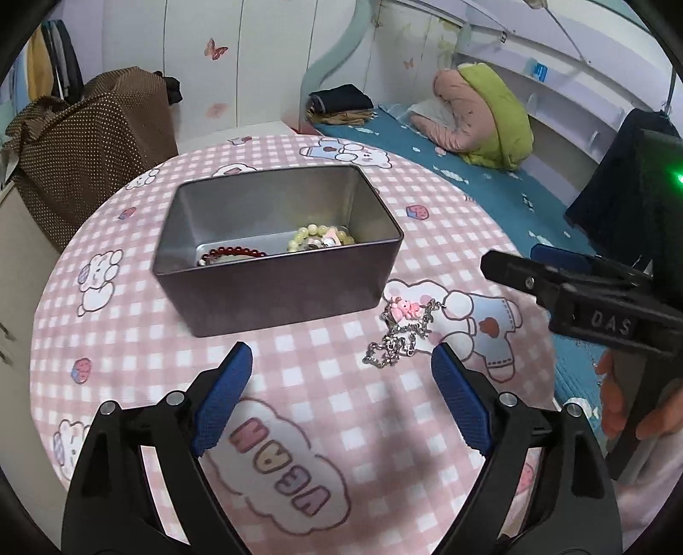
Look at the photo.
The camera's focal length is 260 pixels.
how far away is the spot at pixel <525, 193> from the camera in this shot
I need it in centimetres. 107.3
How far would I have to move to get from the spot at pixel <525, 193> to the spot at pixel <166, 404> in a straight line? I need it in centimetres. 150.6
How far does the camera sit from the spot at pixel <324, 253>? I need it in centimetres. 13.3
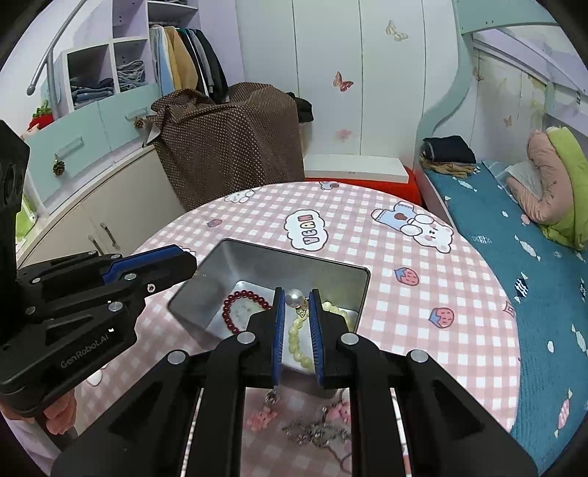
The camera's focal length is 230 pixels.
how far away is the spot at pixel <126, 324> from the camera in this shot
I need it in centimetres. 7.0
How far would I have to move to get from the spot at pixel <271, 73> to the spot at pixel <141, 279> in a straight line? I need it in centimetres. 148.8
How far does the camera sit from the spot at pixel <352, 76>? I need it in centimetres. 106.7
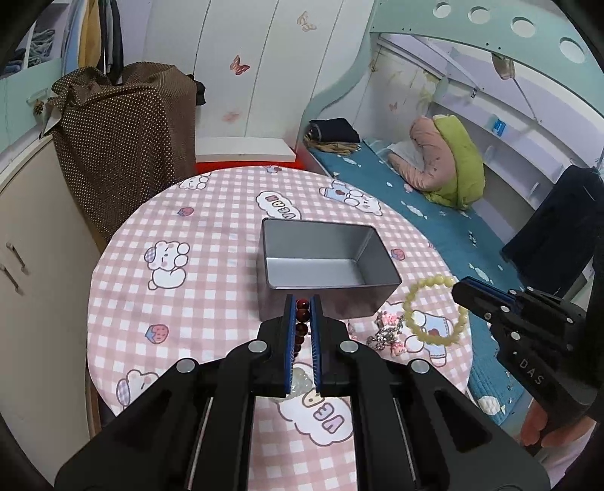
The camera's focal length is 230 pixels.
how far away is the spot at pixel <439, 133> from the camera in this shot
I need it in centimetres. 119.3
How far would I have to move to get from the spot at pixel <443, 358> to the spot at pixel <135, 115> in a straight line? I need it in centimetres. 92.3
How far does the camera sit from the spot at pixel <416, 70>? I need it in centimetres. 131.3
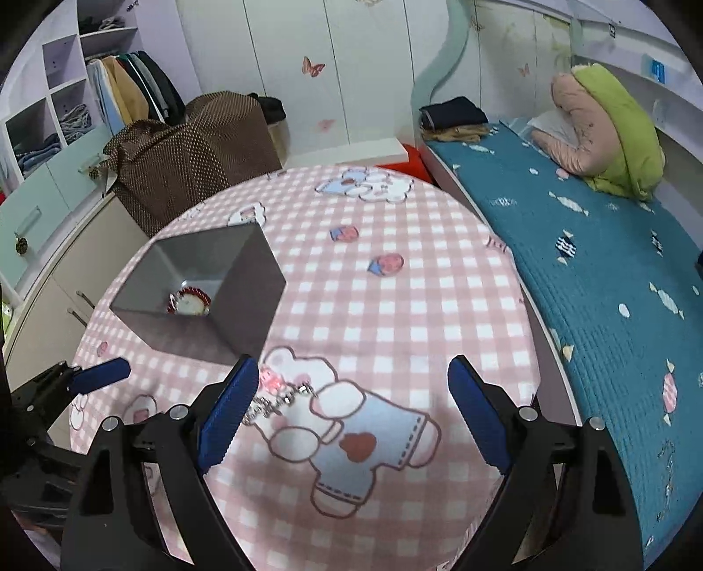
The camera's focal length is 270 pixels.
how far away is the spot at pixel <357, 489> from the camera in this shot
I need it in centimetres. 12.2
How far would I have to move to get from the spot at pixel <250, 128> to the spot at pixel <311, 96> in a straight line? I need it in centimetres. 53.0
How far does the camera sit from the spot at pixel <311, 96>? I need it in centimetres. 117.2
